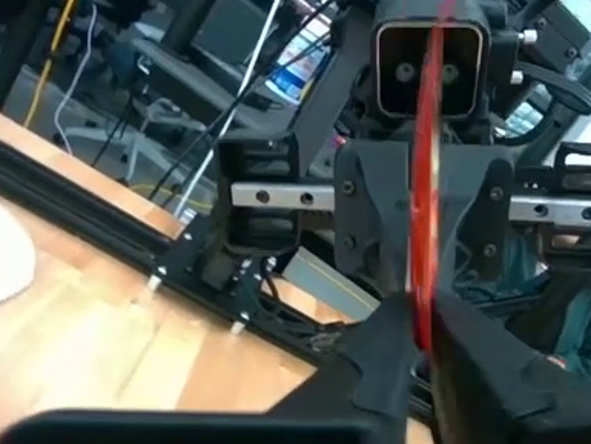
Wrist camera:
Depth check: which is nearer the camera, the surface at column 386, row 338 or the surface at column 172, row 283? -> Looks like the surface at column 386, row 338.
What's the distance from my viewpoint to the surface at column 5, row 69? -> It's roughly 1.873 m from the lens.
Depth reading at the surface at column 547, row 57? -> Close to 0.257 m.
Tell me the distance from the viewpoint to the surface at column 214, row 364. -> 0.524 m from the camera.
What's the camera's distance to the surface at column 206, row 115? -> Depth: 0.904 m.
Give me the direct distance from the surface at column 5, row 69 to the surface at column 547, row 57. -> That's roughly 2.026 m.
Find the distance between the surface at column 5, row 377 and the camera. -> 0.390 m or so.
